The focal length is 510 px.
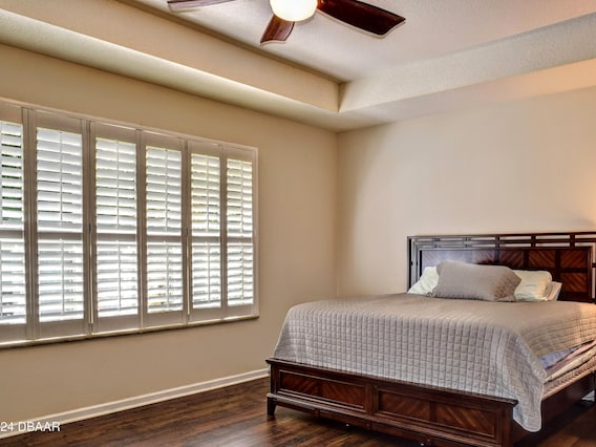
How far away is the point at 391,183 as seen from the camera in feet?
17.9

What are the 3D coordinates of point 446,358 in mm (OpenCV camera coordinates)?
(859, 780, 2911)

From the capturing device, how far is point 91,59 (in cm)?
364

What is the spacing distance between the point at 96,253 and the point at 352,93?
9.02 ft

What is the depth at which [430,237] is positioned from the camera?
5.07 meters

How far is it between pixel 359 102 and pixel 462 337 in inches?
107

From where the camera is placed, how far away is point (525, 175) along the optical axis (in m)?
4.51

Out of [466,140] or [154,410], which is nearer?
[154,410]

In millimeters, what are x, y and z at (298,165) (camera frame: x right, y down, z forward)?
(7, -628, 5471)

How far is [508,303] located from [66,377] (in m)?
3.25

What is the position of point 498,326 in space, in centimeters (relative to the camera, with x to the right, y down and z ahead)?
(110, 57, 275)

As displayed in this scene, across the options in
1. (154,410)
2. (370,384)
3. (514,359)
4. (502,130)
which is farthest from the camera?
(502,130)

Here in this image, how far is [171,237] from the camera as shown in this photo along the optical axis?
4253 millimetres

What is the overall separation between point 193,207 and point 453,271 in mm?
2302

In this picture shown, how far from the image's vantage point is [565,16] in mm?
3343

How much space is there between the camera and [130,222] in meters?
3.98

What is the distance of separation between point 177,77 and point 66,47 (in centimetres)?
82

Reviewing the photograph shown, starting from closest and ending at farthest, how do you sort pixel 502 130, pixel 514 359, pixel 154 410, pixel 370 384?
pixel 514 359 < pixel 370 384 < pixel 154 410 < pixel 502 130

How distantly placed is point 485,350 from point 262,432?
157 cm

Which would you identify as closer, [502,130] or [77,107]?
[77,107]

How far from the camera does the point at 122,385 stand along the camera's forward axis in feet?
13.0

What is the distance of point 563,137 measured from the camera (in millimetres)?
4295

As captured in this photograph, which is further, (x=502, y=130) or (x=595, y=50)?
(x=502, y=130)
